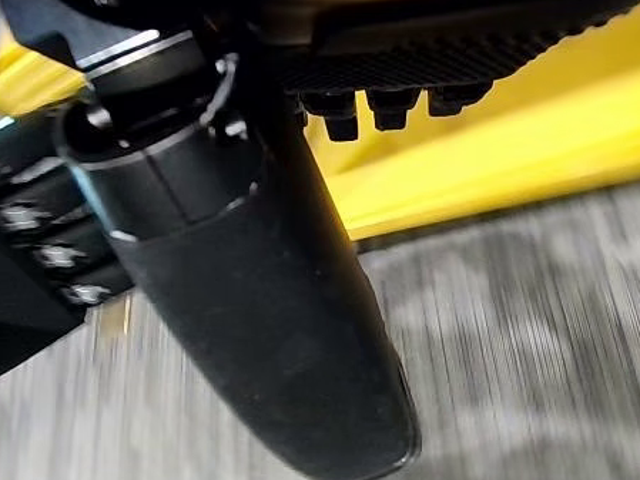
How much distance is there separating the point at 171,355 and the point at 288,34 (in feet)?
2.92

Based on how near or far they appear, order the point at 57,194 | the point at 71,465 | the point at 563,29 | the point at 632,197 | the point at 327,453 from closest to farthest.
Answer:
the point at 563,29 < the point at 327,453 < the point at 57,194 < the point at 632,197 < the point at 71,465

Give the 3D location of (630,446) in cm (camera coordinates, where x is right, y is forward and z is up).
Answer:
(38.5, 50.2, -25.6)

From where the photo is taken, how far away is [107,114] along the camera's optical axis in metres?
0.07

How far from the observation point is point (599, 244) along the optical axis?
56.4cm

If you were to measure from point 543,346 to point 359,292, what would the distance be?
59.9cm

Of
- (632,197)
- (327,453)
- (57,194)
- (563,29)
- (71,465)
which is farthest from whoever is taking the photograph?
(71,465)

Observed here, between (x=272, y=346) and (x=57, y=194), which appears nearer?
(x=272, y=346)

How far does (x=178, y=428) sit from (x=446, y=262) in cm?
58.9

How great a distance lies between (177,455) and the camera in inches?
32.15

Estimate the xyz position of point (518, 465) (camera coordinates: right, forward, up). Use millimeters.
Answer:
(271, 565, -308)

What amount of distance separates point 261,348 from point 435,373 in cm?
61.5

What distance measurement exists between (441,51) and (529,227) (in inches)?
23.47

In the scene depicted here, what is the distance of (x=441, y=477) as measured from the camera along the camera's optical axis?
1.960 ft

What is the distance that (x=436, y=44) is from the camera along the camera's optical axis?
0.07 metres

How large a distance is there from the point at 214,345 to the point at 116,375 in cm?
99.6

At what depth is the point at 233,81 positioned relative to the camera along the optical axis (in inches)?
2.43

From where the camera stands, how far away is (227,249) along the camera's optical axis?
6.2cm

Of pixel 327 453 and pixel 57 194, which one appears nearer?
pixel 327 453

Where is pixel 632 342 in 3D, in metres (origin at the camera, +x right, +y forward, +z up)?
(0.403, 0.526, -0.133)

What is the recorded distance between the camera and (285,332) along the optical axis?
0.07 metres

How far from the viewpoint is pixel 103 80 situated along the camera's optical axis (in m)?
0.07

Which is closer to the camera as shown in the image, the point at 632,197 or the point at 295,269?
the point at 295,269
